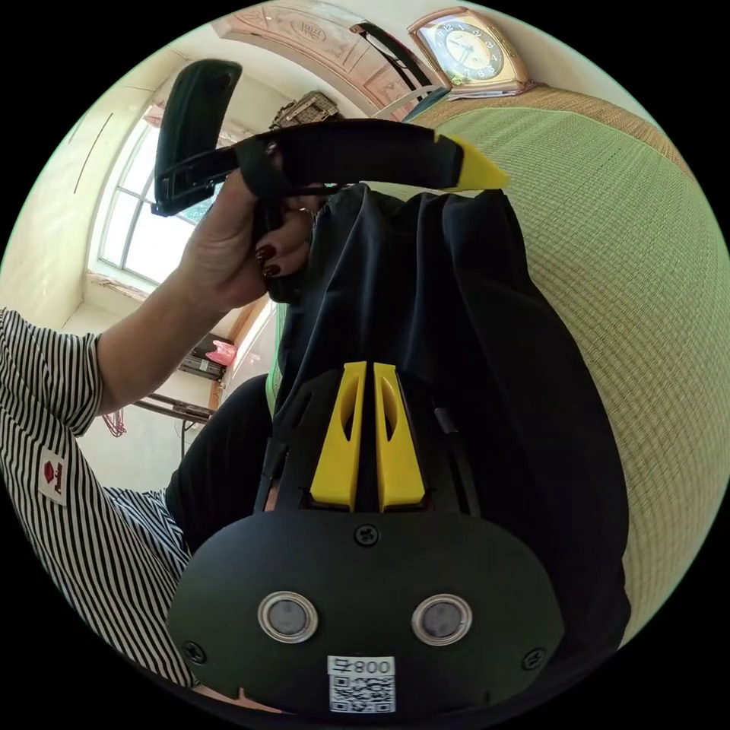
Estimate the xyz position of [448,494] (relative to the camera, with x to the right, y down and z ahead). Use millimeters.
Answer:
(26, 39, 60)

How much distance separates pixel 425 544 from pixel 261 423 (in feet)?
0.933

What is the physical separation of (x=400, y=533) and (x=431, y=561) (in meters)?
0.011

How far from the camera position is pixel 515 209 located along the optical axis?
0.500 feet

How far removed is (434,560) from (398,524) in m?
0.014

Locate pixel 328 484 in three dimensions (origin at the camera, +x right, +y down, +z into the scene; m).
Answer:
(-0.013, 0.036, 0.063)

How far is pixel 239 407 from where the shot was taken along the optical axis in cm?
28.4

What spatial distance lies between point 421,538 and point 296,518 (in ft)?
0.108

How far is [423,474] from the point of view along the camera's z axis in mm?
66

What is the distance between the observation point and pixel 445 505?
5.7cm

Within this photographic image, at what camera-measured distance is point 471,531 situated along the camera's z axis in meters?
0.044

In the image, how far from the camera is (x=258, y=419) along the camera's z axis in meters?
0.274

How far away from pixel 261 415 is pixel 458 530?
0.291 m

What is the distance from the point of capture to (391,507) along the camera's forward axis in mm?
60

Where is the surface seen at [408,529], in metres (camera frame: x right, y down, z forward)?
(0.010, 0.040, 0.046)

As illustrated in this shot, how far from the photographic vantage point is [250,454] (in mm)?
260

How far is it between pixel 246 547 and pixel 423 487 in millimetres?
55

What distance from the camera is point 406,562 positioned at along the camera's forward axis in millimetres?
39
